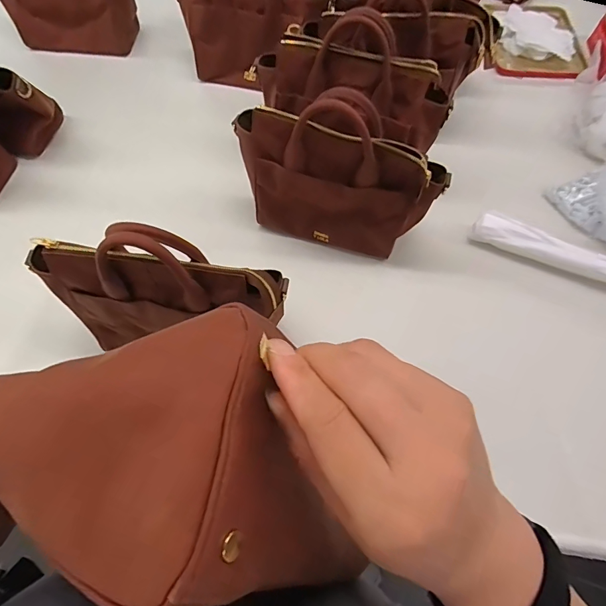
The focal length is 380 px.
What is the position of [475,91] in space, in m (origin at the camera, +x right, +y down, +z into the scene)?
(0.353, -0.431, 0.802)

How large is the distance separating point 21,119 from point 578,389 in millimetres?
1048

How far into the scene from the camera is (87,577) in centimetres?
12.8

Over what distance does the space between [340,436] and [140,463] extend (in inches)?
2.85

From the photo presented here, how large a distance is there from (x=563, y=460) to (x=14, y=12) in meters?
1.34

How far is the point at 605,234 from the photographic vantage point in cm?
66.0

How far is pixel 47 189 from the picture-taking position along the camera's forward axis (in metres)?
0.78

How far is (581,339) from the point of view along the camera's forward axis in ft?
1.96

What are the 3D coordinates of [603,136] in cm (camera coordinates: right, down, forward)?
(55.9, -31.0, 73.2)

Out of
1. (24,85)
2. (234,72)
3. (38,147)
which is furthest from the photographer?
(234,72)

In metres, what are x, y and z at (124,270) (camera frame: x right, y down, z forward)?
(-0.200, -0.036, 0.428)

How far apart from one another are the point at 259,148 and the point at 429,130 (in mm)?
274

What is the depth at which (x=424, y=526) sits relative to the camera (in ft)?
0.41

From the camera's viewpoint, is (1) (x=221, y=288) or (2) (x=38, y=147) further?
(2) (x=38, y=147)

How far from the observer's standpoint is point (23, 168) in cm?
75.2

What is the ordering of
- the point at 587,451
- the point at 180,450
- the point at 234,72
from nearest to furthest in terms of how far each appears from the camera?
the point at 180,450 → the point at 587,451 → the point at 234,72

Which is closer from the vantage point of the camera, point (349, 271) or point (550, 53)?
point (349, 271)

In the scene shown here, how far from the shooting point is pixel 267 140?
0.54 metres

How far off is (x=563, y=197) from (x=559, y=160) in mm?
135

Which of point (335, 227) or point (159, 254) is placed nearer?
point (159, 254)

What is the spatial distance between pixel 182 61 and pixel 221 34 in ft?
0.75

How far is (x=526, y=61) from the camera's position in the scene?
0.90 m

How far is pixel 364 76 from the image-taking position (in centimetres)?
59.3
